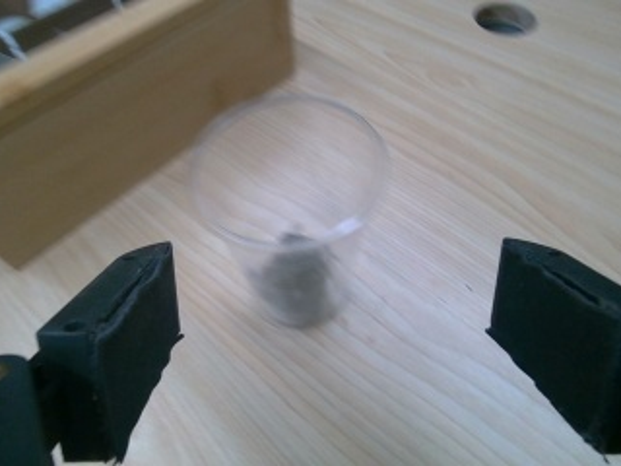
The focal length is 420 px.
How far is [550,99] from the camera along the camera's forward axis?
297 mm

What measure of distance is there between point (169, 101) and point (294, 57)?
10.7 cm

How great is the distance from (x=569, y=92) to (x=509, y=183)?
0.337 ft

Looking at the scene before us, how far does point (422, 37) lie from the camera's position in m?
0.342

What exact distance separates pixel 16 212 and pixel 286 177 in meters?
0.147

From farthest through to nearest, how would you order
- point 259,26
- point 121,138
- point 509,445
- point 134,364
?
point 259,26 → point 121,138 → point 509,445 → point 134,364

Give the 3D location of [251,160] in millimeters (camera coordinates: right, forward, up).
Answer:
(-23, 163, 28)

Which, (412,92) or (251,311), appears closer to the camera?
(251,311)

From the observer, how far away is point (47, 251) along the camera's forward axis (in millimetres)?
240

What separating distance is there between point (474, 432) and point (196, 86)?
238 millimetres

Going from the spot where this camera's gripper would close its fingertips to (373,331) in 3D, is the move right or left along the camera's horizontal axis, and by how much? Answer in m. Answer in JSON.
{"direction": "right", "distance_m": 0.025}

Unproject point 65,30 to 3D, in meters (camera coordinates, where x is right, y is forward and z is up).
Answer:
(-0.150, 0.251, 0.124)

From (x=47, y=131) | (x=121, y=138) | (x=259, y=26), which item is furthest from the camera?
(x=259, y=26)

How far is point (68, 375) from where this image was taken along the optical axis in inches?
2.37

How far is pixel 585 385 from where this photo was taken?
0.070 m

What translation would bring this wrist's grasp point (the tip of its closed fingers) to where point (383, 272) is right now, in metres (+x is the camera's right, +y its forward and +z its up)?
(0.033, 0.115, -0.015)

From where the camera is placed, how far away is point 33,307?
0.221 m

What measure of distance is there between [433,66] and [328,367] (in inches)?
9.44

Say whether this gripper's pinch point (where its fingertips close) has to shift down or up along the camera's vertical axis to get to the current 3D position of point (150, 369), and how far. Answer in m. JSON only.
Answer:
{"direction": "down", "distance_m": 0.019}

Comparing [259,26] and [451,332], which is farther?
[259,26]

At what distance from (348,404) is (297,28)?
30.1 cm

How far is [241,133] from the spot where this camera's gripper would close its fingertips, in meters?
0.068

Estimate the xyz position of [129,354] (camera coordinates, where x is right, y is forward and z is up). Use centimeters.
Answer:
(-3.0, 6.8, -2.0)

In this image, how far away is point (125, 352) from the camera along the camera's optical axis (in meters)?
0.067

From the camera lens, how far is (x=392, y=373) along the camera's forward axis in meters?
0.199

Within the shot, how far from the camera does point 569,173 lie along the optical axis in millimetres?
261

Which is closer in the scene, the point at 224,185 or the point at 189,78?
the point at 224,185
